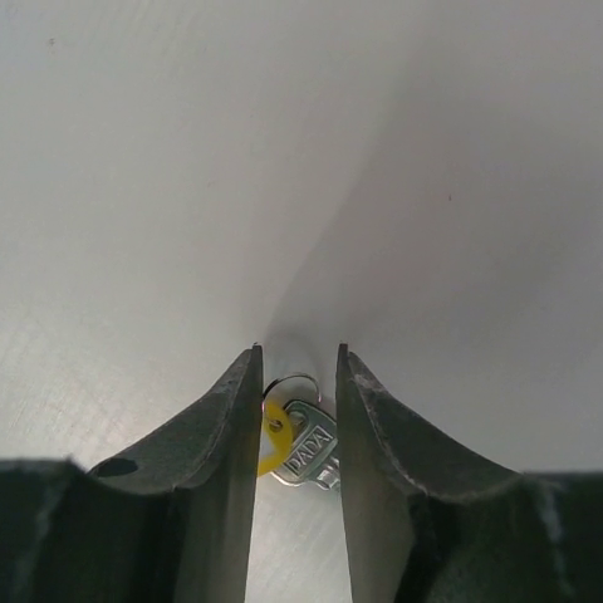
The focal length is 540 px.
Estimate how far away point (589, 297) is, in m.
0.15
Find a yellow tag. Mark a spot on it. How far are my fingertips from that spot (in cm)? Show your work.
Where the fingertips would meet: pixel (297, 363), depth ~ 14.9 cm
Yellow tag: pixel (274, 446), depth ~ 15.8 cm
Ahead = object depth - fingertip depth = 15.8 - 14.9 = 0.9 cm
Right of the fingertips ~ -0.7 cm
Down from the fingertips ~ 2.5 cm
Total distance = sqrt(ahead**2 + right**2 + down**2) = sqrt(0.9**2 + (-0.7)**2 + 2.5**2) = 2.7 cm
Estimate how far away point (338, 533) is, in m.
0.16
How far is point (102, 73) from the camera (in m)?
0.16
